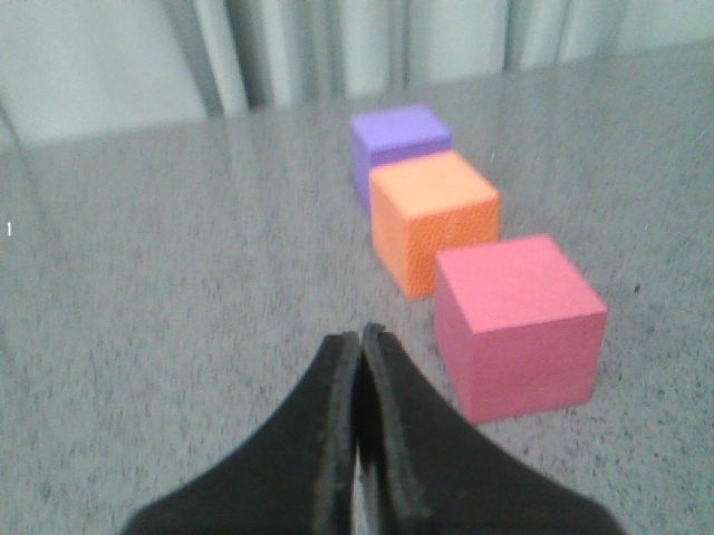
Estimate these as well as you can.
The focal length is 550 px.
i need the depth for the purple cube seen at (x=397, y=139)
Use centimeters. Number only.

38.7

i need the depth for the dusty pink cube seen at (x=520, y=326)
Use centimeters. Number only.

22.9

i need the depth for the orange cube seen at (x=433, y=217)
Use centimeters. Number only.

30.7

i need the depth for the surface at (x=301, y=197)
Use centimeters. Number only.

45.1

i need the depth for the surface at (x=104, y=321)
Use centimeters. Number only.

34.1

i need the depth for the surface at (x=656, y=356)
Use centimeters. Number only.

28.5

